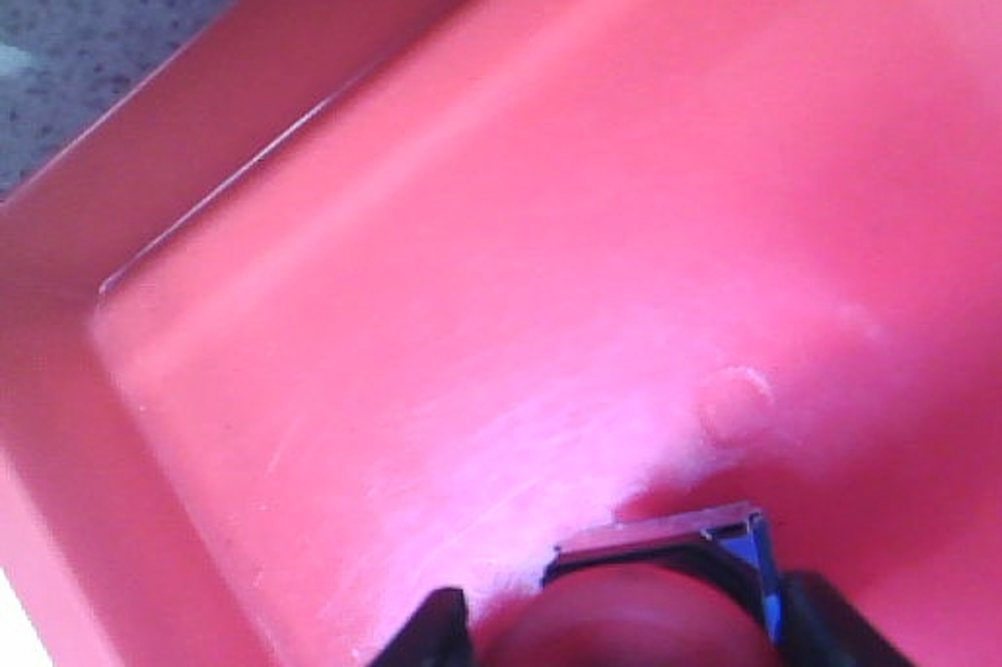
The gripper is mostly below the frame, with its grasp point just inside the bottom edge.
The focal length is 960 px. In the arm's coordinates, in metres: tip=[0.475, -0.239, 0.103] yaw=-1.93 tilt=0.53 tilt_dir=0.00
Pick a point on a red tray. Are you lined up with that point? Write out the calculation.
Red tray: pixel (858, 244)
Spot straight below the gripper: (641, 658)
Error right in the picture ~ 0.031 m
Error up in the picture ~ 0.069 m
Picture right, in the arm's axes = (cos(yaw), sin(yaw)) = (cos(-1.93), sin(-1.93)) = (-0.352, -0.936)
Picture up, in the arm's axes = (-sin(yaw), cos(yaw)) = (0.936, -0.352)
Move = error right * picture right + error up * picture up = 0.031 * (-0.352, -0.936) + 0.069 * (0.936, -0.352) = (0.054, -0.053) m
New position = tip + move = (0.475, -0.239) + (0.054, -0.053) = (0.529, -0.292) m
Distance to move = sqrt(0.054**2 + (-0.053)**2) = 0.076 m
Lined up (within 0.02 m)? 0.076 >= 0.02, so no
